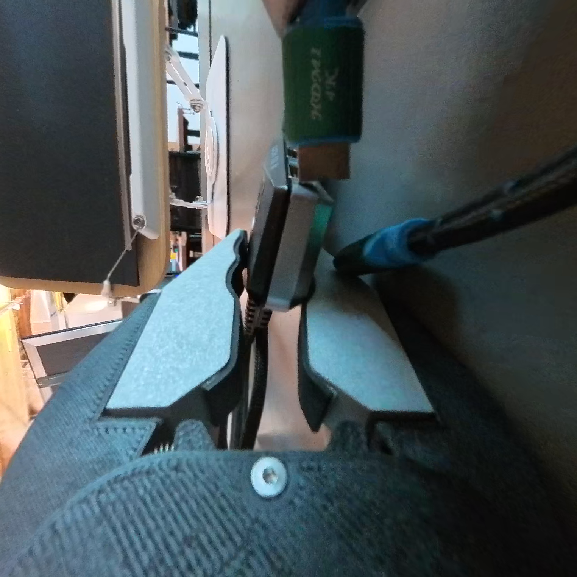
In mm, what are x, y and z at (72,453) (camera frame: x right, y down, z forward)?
(-40, 30, 57)

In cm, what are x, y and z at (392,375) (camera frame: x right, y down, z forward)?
(2.4, 2.0, 7.4)

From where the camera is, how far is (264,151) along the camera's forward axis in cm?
21.4

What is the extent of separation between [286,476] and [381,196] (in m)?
0.086

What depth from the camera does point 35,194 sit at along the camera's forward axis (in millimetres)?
290

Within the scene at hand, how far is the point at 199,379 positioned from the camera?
70 mm

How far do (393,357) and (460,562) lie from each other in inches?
1.49

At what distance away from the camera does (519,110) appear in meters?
0.062

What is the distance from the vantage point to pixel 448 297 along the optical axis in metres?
0.083

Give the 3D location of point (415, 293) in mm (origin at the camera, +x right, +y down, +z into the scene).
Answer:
(38, 1, 94)

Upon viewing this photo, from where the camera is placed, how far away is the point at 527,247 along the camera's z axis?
64mm

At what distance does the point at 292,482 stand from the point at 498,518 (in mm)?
33

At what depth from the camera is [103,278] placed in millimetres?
294

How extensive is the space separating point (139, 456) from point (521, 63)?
0.107 meters

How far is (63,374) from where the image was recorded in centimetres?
72.4

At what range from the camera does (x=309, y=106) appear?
0.073 m

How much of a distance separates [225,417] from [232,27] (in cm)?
35.7

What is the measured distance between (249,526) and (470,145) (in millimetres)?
88
